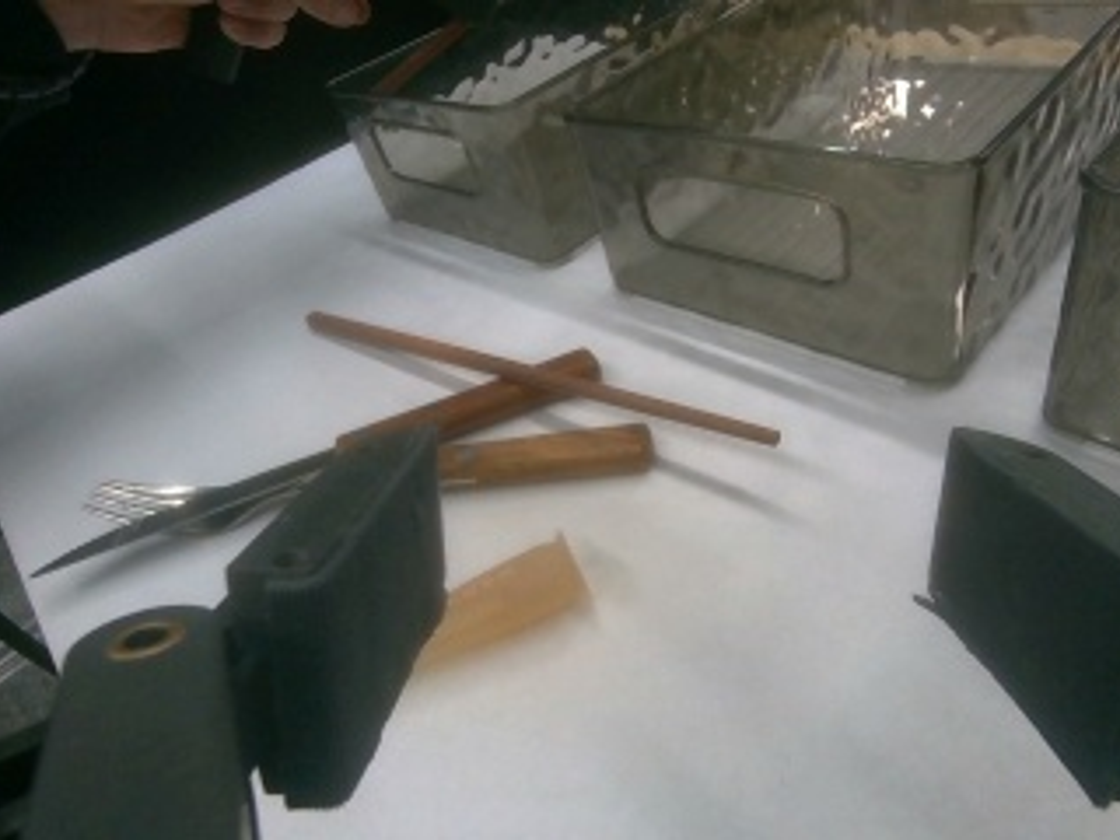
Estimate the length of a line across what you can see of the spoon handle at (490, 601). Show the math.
Actual size ≈ 2.0 cm
Opposite edges: (477, 574), (509, 640)
Size in pixels = √((509 - 477)² + (640 - 574)²) = 73 px
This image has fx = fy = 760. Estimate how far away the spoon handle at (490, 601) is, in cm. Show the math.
Distance from the camera = focal length · actual size / size in pixels = 760 · 2.0 / 73 = 20.8 cm
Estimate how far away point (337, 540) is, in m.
0.071
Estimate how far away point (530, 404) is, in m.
0.276
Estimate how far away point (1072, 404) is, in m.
0.207
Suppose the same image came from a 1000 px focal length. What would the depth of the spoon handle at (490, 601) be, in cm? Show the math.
Distance from the camera = focal length · actual size / size in pixels = 1000 · 2.0 / 73 = 27.4 cm
